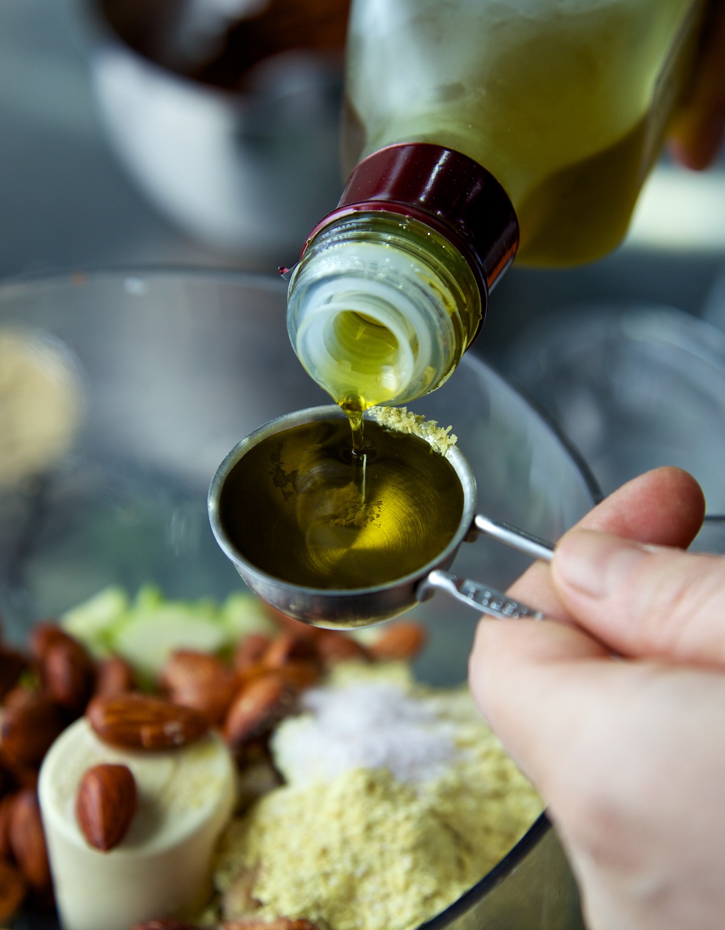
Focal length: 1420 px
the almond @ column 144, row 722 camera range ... 28.7 cm
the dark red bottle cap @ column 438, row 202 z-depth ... 21.3 cm
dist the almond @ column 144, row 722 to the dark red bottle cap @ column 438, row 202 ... 13.0 cm
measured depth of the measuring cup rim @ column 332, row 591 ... 22.3 cm
